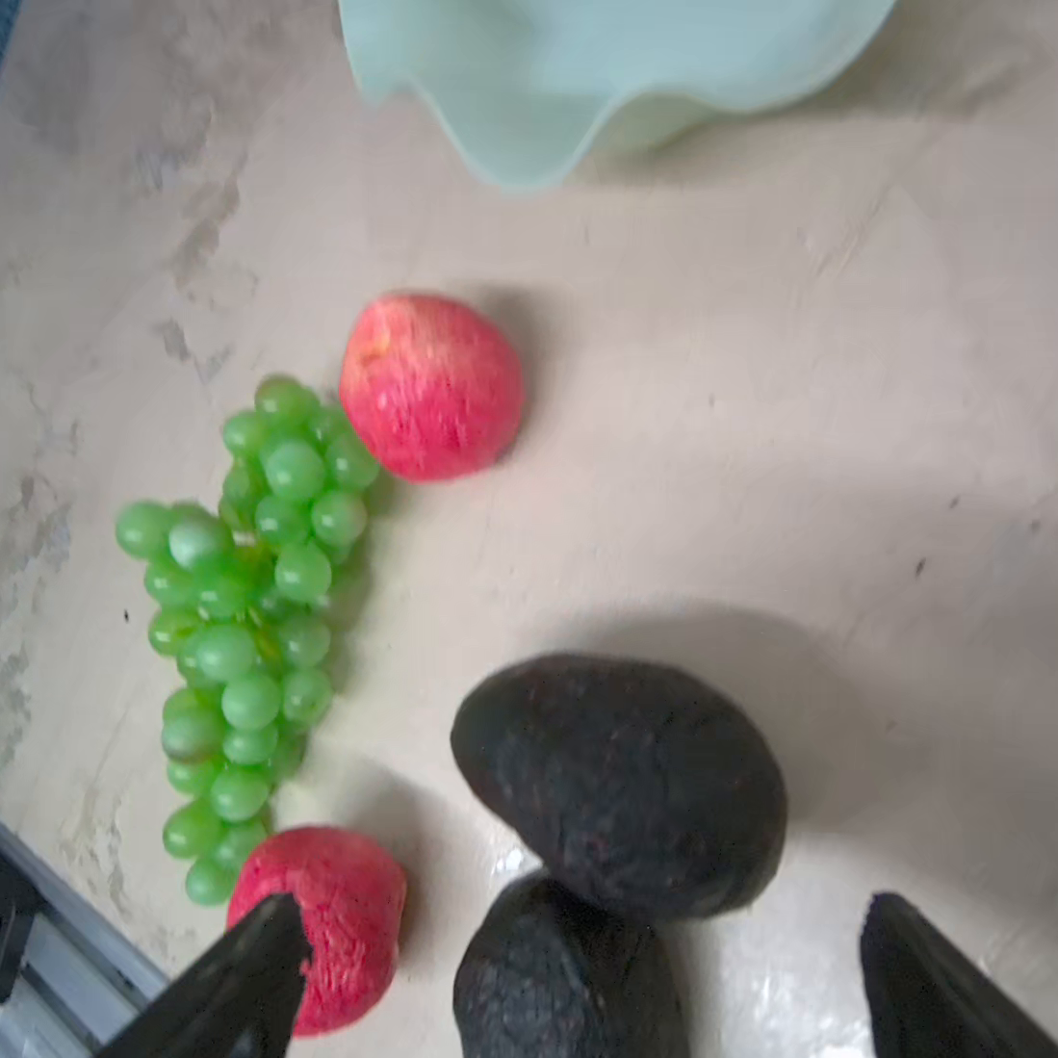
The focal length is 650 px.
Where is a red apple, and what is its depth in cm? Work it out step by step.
Location: (429, 363)
Edges: (340, 387), (523, 387)
Span in the image = 523 - 340 = 183 px
True span: about 5.7 cm
Depth = focal length * true span / span in the image = 650 * 5.7 / 183 = 20.2 cm
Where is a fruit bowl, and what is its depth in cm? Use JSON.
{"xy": [538, 78], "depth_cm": 24.9}
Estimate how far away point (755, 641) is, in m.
0.190
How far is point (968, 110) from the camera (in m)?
0.186
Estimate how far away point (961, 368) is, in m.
0.177
